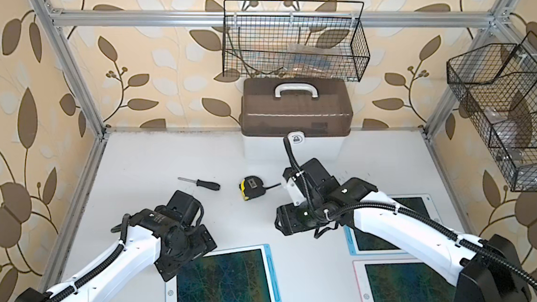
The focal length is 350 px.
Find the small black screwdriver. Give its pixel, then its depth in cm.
(200, 183), 107.3 cm
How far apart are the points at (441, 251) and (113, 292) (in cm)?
46.8
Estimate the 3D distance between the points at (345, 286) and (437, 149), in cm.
66.8
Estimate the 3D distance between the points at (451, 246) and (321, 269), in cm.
46.9
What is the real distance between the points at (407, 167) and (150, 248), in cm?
91.7
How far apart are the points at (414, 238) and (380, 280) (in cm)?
43.7
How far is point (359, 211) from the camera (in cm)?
57.5
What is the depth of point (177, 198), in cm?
68.9
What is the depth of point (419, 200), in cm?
104.4
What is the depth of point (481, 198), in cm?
101.4
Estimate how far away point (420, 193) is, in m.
1.07
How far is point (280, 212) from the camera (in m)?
0.78
